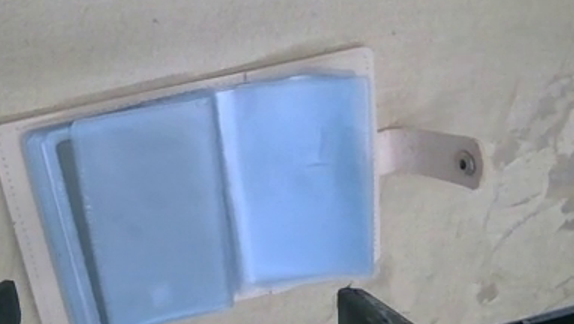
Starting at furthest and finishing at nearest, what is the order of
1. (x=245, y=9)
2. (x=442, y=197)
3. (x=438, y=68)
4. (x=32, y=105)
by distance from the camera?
1. (x=442, y=197)
2. (x=438, y=68)
3. (x=245, y=9)
4. (x=32, y=105)

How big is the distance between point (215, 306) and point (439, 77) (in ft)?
0.473

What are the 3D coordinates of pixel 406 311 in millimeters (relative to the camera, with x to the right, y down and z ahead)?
(61, 78, 344)

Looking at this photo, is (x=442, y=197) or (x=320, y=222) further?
(x=442, y=197)

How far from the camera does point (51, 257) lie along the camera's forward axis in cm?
24.8

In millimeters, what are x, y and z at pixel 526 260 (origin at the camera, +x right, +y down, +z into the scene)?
(129, 54, 367)

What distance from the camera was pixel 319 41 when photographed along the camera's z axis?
27.3 cm

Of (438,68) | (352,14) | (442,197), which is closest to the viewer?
(352,14)

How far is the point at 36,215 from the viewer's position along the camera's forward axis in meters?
0.242

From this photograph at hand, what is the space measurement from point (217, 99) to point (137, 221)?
5.8cm

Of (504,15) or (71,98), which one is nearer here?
(71,98)

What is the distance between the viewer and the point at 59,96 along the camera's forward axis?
0.772ft

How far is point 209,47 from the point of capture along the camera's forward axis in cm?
25.4

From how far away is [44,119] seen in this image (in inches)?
9.18

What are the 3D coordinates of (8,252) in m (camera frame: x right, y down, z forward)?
(-0.111, 0.036, 0.244)

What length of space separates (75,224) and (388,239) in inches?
6.05

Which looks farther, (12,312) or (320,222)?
(320,222)

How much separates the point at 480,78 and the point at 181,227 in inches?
6.15

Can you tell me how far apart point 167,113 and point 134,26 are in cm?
3.5

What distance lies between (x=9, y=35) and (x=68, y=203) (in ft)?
0.215

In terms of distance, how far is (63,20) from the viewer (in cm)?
22.8

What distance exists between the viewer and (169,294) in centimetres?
26.6

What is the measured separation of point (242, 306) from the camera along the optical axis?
300mm
